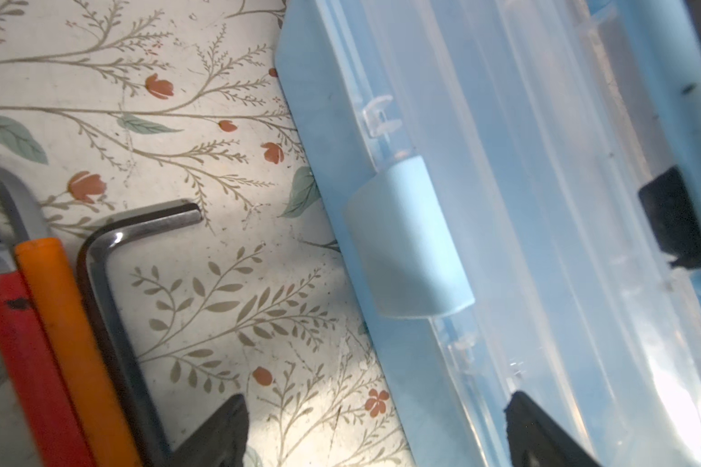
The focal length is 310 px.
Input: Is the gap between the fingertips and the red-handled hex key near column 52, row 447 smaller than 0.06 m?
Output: No.
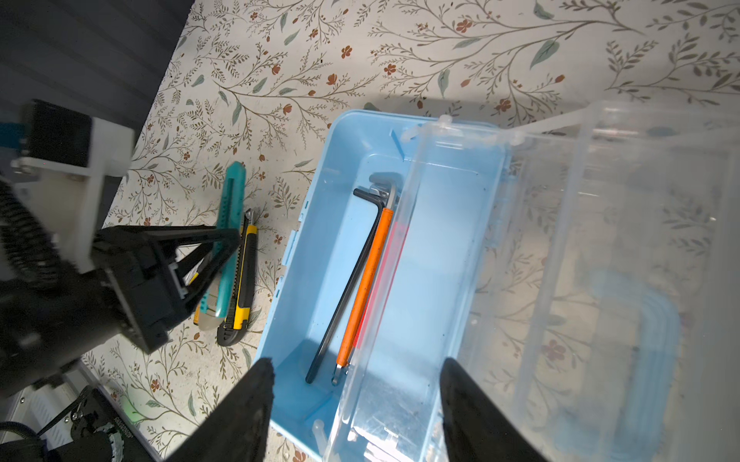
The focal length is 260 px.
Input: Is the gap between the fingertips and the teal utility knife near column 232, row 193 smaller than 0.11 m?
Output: No.
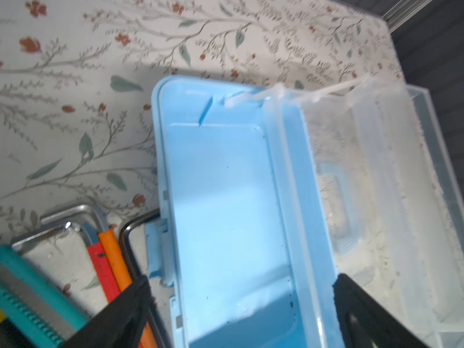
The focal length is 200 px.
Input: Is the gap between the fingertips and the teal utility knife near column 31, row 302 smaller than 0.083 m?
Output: No.
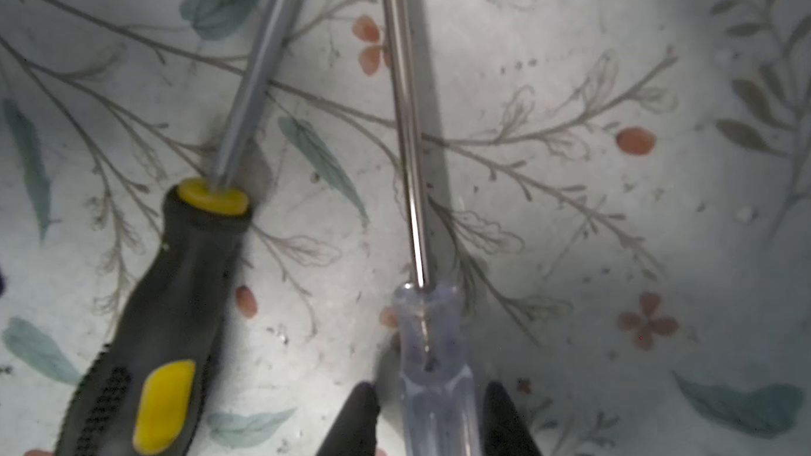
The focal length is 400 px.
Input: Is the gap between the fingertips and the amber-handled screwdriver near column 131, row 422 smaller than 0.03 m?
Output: No.
